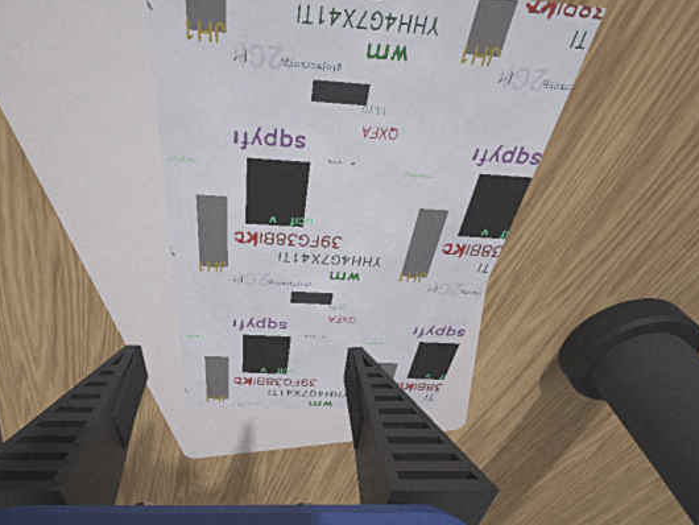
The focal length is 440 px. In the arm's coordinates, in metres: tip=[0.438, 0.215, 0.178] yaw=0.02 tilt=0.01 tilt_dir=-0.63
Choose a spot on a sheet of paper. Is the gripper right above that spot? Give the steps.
Sheet of paper: pixel (343, 170)
Spot straight below the gripper: (257, 203)
Error right in the image ≈ 0.048 m
Error up in the image ≈ 0.021 m
Image right, in the arm's axes = (cos(yaw), sin(yaw)) = (cos(0.02), sin(0.02)) = (1.000, 0.020)
Image up, in the arm's axes = (-sin(yaw), cos(yaw)) = (-0.020, 1.000)
Move = error right × image right + error up × image up = 0.048 × (1.000, 0.020) + 0.021 × (-0.020, 1.000) = (0.048, 0.022) m
New position = tip + move = (0.438, 0.215) + (0.048, 0.022) = (0.486, 0.237) m
Length of the move = √(0.048² + 0.022²) = 0.053 m
Lined up (within 0.02 m)? 0.053 ≥ 0.02, so no
